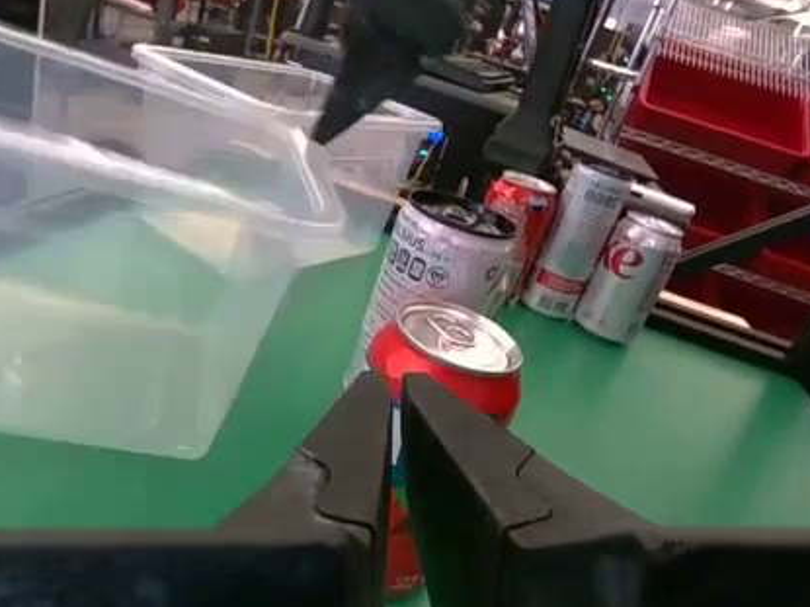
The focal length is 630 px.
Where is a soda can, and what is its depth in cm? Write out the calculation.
Pixel: (643, 248)
Endpoints: (600, 336), (658, 219)
Apparent span = sqrt((658 - 600)^2 + (336 - 219)^2) = 131 px
Real span: about 12.2 cm
Depth = focal length * real span / apparent span = 630 * 12.2 / 131 = 58.7 cm
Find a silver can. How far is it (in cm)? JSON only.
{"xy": [453, 241], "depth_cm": 27.5}
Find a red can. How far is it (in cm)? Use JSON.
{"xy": [440, 340], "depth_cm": 24.3}
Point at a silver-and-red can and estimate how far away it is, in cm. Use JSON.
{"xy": [522, 196], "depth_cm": 59.1}
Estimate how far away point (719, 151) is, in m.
2.210
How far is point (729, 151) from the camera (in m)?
2.196
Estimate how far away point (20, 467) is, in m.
0.287
